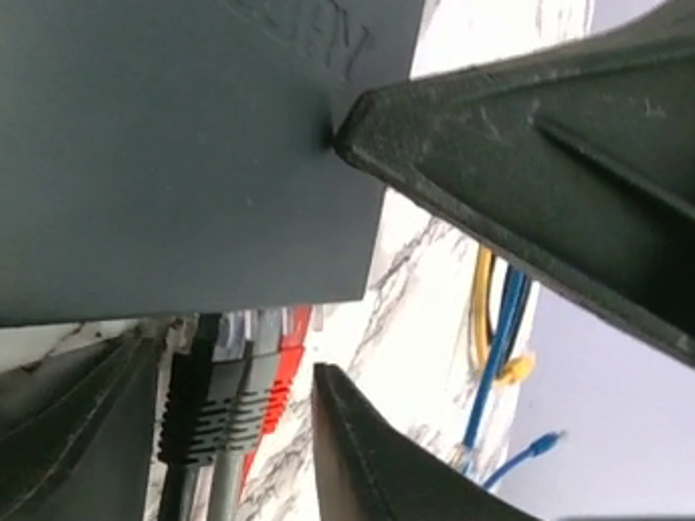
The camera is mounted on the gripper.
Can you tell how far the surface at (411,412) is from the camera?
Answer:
0.36m
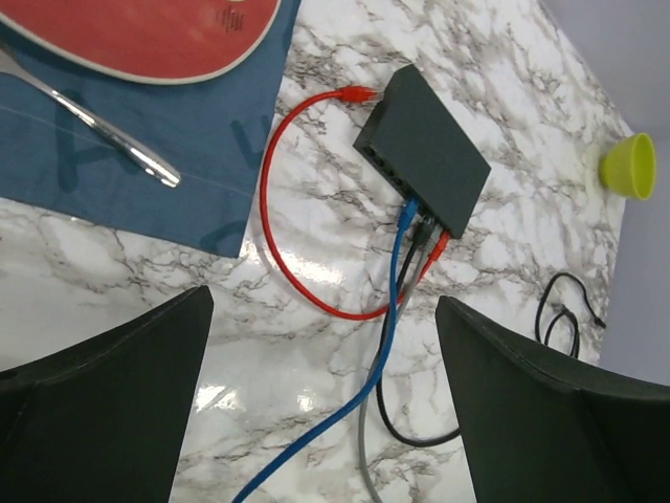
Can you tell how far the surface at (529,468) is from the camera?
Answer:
0.08m
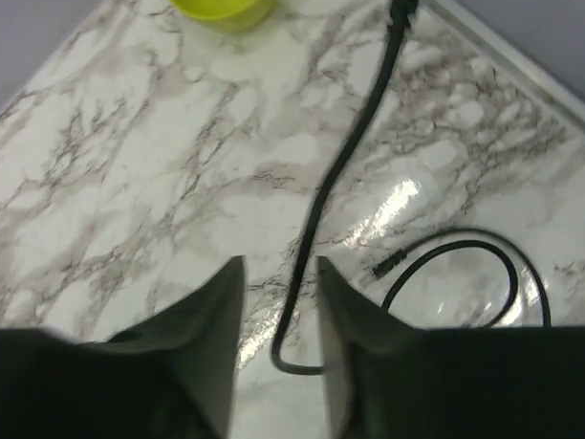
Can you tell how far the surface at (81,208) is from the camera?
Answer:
0.39m
